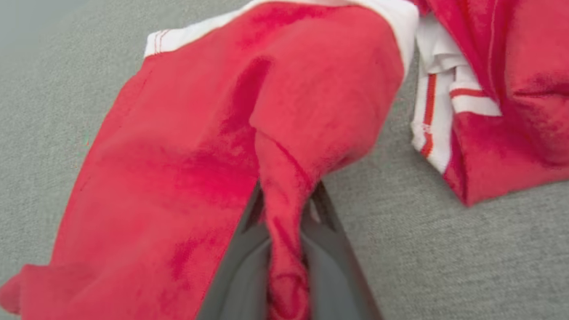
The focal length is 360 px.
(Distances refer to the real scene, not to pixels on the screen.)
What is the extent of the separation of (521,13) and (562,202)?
0.068 meters

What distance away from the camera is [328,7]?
0.412ft

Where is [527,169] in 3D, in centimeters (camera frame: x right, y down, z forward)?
(8.7, 0.3, 13.0)

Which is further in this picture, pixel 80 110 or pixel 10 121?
pixel 10 121

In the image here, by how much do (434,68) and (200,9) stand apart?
0.172m

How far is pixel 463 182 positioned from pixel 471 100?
31 mm

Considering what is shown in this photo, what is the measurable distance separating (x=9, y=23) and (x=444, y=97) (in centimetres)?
89.0

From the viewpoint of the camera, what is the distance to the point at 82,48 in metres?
0.289

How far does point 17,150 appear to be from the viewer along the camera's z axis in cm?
26.0

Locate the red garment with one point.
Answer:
(216, 180)

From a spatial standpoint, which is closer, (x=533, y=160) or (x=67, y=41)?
(x=533, y=160)

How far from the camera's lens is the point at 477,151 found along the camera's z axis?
5.21 inches

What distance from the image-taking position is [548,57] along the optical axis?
0.373 ft

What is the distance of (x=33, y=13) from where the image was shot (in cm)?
69.4

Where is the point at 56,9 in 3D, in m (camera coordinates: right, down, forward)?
(-0.459, -0.303, 0.687)

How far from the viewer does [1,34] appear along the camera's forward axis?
0.731 metres

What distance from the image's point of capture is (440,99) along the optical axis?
0.146m

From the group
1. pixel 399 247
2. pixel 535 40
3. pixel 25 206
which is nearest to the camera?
pixel 535 40
